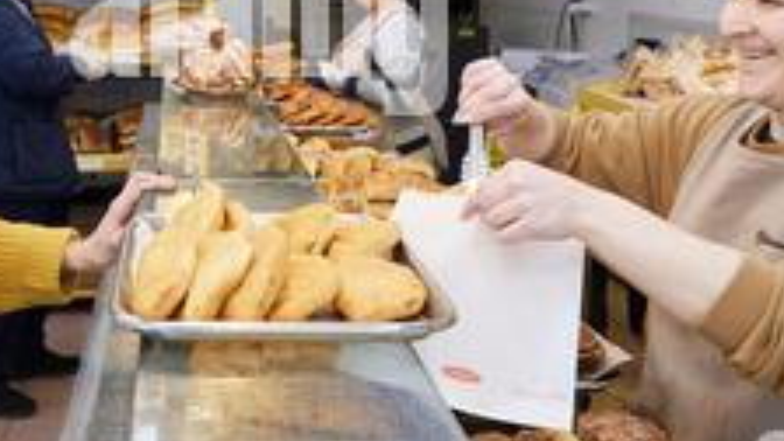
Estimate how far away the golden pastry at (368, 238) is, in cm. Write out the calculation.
Opposite edges: (331, 239), (399, 243)
Physical size ≈ 9.0 cm
Size in pixels = √((399 − 331)² + (243 − 239)²) = 68 px
Focal length ≈ 1080 px
Depth = focal length × physical size ÷ size in pixels = 1080 × 9.0 ÷ 68 = 142.9 cm
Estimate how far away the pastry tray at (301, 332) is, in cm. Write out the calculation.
Opposite edges: (117, 258), (437, 332)
Physical size ≈ 36.0 cm
Size in pixels = √((437 − 117)² + (332 − 258)²) = 328 px
Depth = focal length × physical size ÷ size in pixels = 1080 × 36.0 ÷ 328 = 118.5 cm
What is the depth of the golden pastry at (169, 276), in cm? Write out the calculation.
Opposite edges: (180, 232), (145, 319)
Physical size ≈ 11.1 cm
Size in pixels = √((180 − 145)² + (319 − 232)²) = 94 px
Depth = focal length × physical size ÷ size in pixels = 1080 × 11.1 ÷ 94 = 127.5 cm
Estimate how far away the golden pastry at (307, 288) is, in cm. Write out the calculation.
Opposite edges: (268, 319), (330, 258)
Physical size ≈ 10.1 cm
Size in pixels = √((330 − 268)² + (319 − 258)²) = 87 px
Depth = focal length × physical size ÷ size in pixels = 1080 × 10.1 ÷ 87 = 125.4 cm
